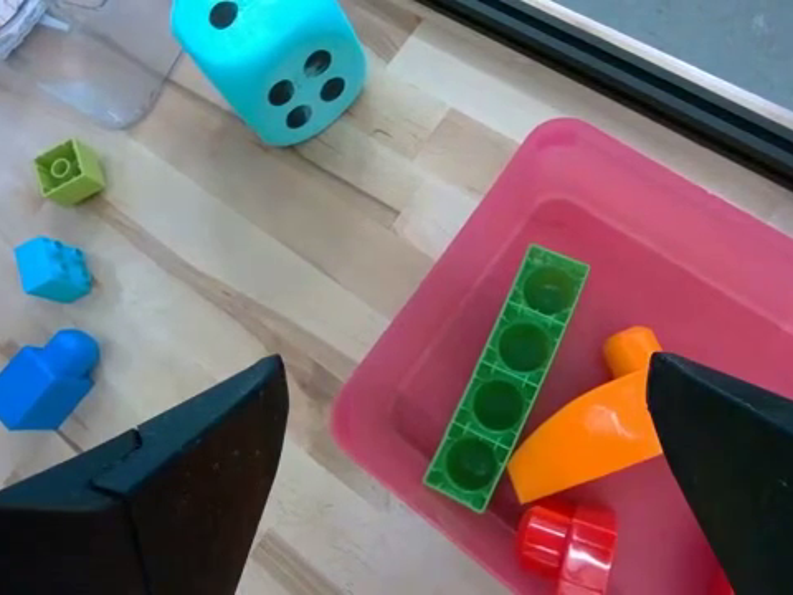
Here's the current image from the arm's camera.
The long green block at pixel 478,443 vs. the teal die at pixel 273,48: which is farther from the gripper fingertips?
teal die
Looking from the gripper camera, is the pink tray at pixel 750,304 or the orange block at pixel 595,438 the one closer to the fingertips?
orange block
